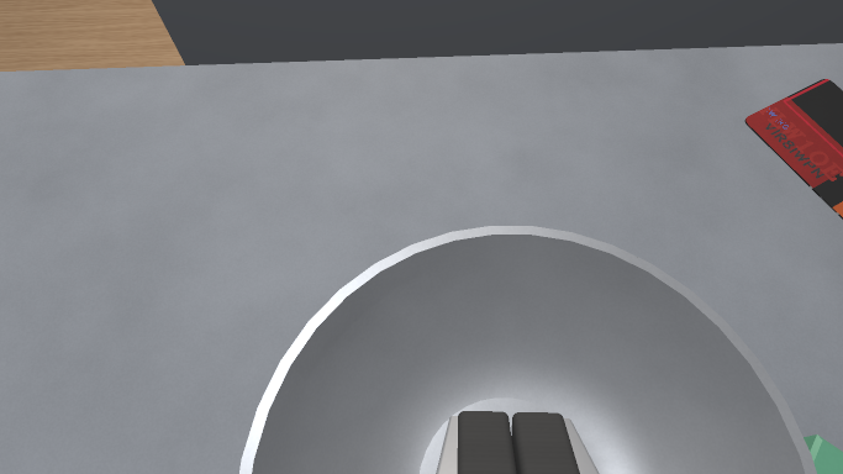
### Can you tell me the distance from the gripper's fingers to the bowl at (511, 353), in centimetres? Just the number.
8.0

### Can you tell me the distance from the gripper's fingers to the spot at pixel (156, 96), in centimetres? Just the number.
22.0

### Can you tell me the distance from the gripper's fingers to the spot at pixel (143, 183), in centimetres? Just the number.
18.7

